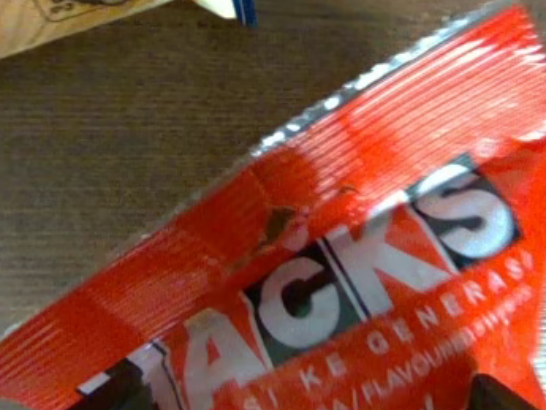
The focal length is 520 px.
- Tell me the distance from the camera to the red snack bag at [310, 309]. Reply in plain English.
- It's roughly 91 mm from the lens.
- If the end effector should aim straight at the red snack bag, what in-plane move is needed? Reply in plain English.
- About 1 mm right and 17 mm up.
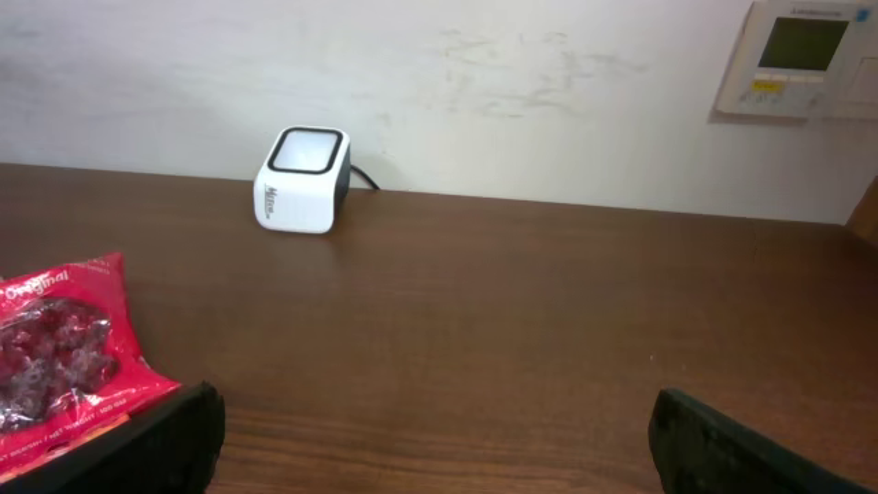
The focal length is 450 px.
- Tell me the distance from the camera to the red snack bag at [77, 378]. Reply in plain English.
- It's roughly 254 mm from the lens.
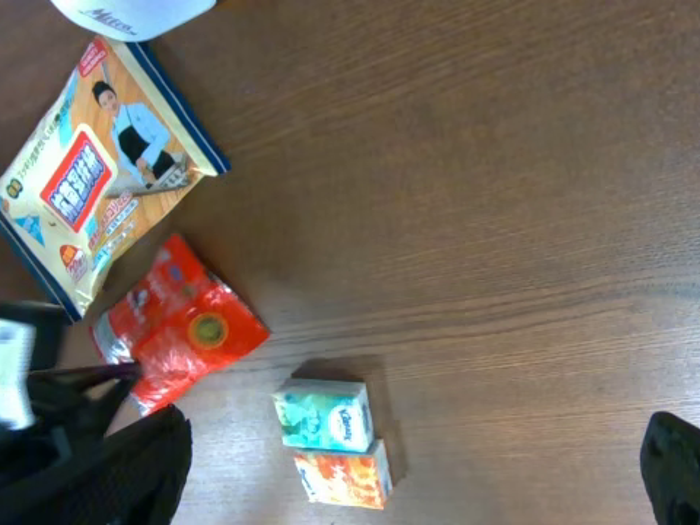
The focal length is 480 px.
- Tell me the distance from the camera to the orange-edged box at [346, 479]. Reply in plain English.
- It's roughly 384 mm from the lens.
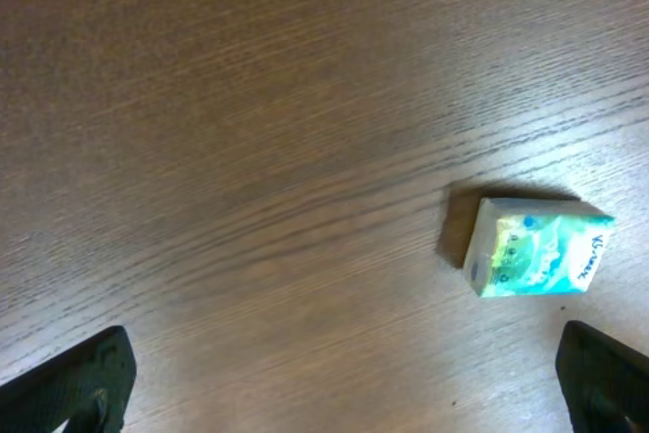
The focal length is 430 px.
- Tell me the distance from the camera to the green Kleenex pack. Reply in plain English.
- It's roughly 231 mm from the lens.
